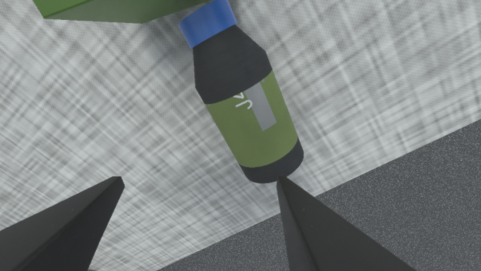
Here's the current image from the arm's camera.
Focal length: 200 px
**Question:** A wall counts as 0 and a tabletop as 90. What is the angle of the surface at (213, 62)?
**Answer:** 62°

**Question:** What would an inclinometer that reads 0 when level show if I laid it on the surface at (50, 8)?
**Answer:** 0°

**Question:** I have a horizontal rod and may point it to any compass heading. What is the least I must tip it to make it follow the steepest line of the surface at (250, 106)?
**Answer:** 12°

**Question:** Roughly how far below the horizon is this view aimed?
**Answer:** 62°

